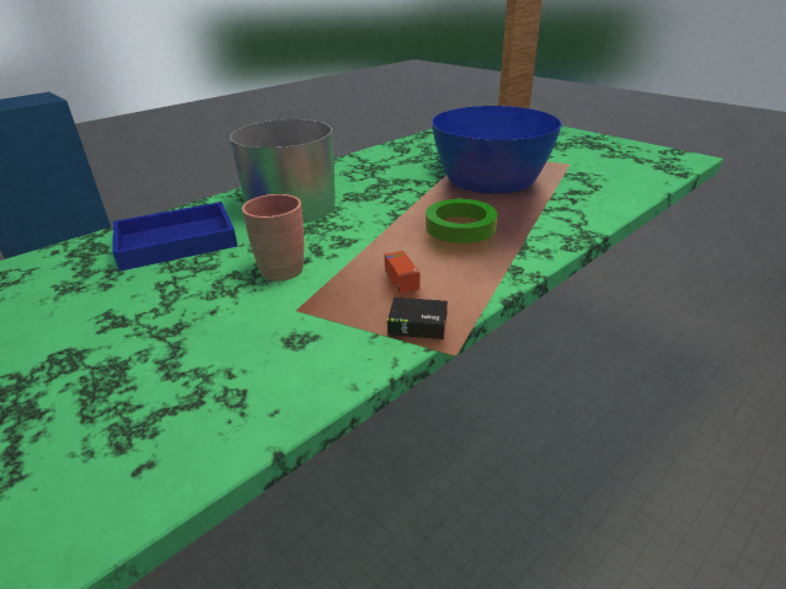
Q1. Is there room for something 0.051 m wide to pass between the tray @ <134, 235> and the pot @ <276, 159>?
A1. No.

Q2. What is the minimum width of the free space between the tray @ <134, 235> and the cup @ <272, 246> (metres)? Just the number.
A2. 0.073

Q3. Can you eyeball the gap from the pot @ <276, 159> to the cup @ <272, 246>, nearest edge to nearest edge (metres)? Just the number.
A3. 0.099

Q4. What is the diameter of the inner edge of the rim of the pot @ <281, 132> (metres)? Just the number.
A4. 0.153

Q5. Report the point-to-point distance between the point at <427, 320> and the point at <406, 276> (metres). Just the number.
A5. 0.090

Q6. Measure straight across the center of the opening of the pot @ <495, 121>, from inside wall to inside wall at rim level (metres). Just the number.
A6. 0.221

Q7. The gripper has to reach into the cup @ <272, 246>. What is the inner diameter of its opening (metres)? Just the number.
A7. 0.067

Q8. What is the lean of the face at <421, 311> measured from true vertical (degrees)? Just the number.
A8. 90

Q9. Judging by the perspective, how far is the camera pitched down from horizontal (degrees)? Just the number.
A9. 33

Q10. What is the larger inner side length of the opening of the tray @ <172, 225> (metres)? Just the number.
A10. 0.147

